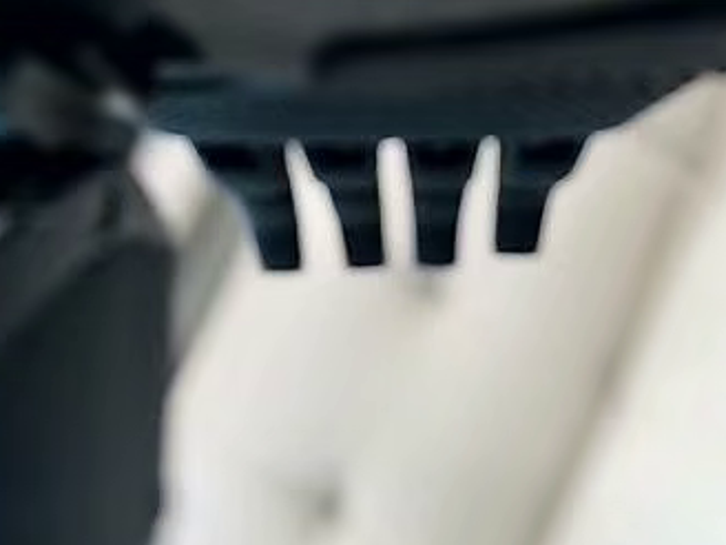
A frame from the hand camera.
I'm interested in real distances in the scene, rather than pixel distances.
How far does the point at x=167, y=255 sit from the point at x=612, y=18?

6.5cm

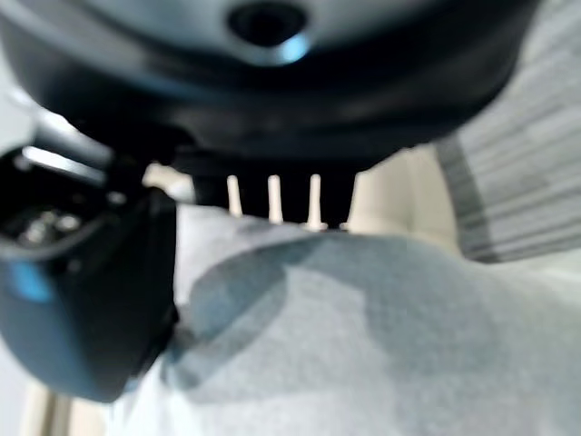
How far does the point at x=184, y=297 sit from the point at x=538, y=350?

14.8cm

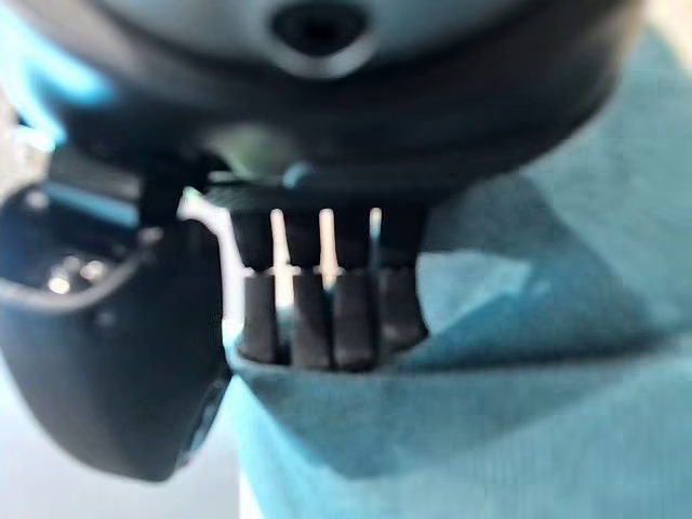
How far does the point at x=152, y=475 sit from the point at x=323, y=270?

8.2cm

